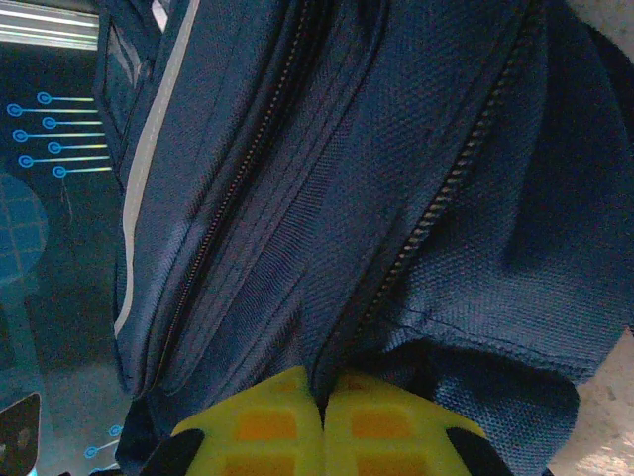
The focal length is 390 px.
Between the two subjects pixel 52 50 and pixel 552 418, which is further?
pixel 52 50

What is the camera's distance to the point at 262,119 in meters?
0.101

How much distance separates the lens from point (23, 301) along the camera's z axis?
563 millimetres

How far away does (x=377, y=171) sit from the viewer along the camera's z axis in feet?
0.230

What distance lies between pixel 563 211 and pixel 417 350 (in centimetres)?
4.4

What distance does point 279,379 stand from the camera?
8.2cm

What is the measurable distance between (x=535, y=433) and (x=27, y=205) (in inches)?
26.90

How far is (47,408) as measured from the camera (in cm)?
58.2

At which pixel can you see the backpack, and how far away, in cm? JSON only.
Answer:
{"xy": [397, 179], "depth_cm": 6.9}

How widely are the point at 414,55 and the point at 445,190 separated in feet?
0.076

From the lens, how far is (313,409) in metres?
0.069

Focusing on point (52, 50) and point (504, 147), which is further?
point (52, 50)

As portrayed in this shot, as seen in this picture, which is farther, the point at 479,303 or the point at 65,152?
the point at 65,152

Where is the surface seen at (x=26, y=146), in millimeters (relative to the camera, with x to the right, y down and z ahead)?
(-428, -140, 561)

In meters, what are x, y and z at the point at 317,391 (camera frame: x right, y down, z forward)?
(0.000, 0.028, 0.074)

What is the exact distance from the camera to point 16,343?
1.830ft

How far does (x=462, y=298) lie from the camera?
0.263 ft

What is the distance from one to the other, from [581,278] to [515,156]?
1.26 inches
